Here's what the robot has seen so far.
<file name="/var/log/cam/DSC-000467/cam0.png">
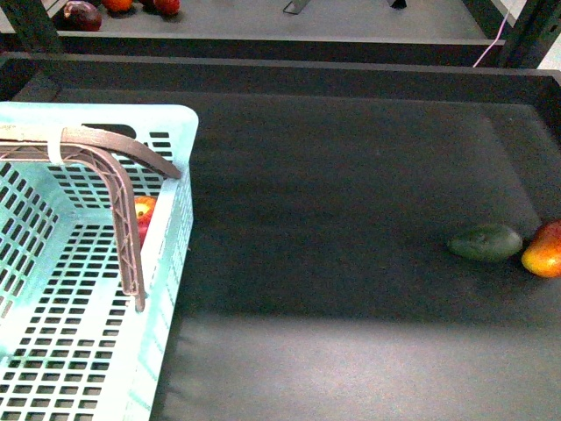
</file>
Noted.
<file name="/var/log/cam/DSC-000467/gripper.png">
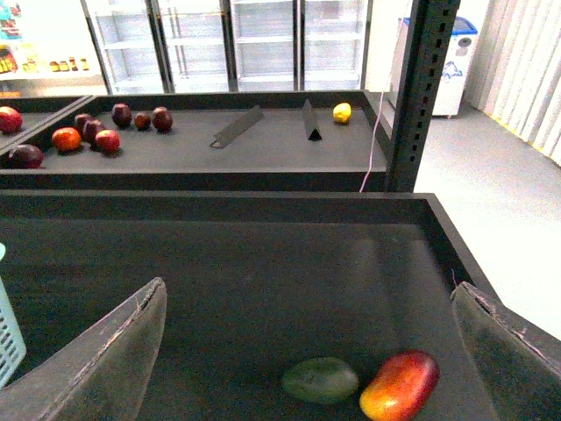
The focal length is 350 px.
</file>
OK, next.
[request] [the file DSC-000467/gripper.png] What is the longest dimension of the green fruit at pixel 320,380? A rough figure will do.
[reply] About 100 mm, I think.
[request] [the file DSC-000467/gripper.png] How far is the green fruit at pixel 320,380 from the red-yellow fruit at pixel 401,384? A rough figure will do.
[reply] Roughly 99 mm in a straight line.
